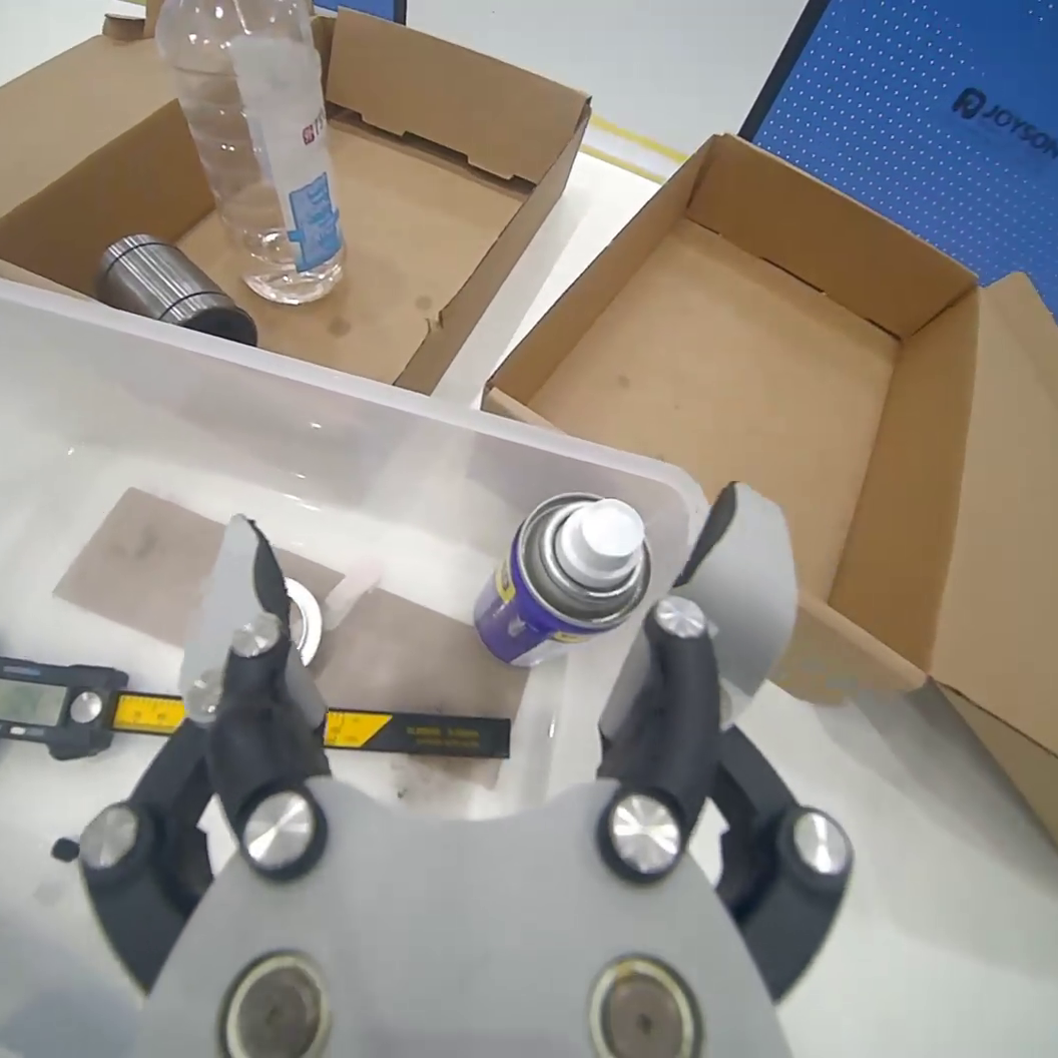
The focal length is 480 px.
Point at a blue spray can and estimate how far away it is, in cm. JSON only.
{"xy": [567, 589], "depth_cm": 13.7}
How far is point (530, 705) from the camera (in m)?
0.215
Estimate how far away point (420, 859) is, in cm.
5.5
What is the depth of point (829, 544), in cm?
27.0
